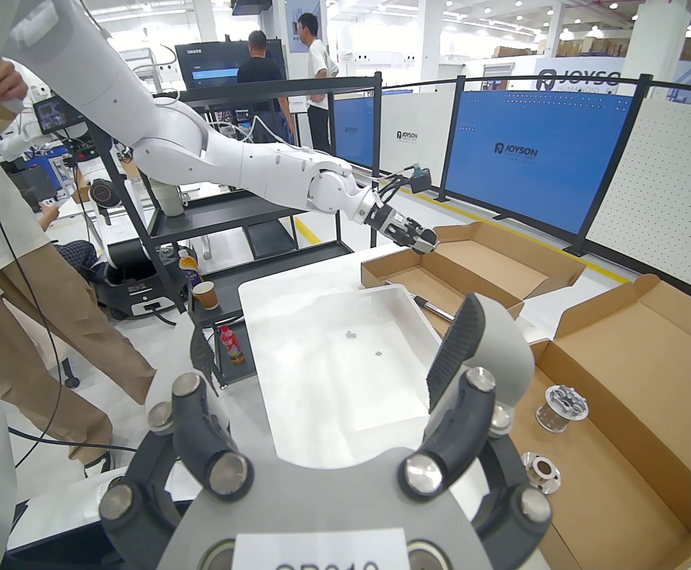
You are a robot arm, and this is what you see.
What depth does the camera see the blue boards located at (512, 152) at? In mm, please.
2102

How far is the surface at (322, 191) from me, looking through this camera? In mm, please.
512

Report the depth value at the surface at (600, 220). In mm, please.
1679

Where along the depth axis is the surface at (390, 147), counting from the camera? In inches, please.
138.5

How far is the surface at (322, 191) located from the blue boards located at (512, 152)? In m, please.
2.378

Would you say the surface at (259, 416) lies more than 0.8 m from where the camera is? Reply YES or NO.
YES.

